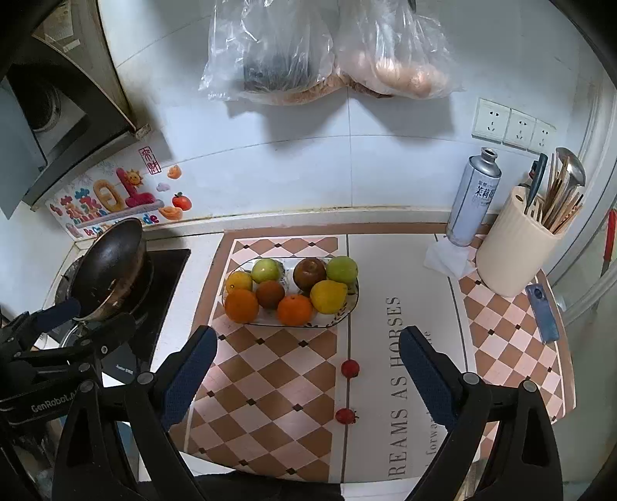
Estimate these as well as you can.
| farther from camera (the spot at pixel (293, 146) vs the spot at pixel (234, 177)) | The spot at pixel (234, 177). |
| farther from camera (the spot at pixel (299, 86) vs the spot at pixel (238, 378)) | The spot at pixel (238, 378). |
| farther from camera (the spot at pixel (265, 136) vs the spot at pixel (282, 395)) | The spot at pixel (265, 136). |
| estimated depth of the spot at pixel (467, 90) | 27.6 cm. |
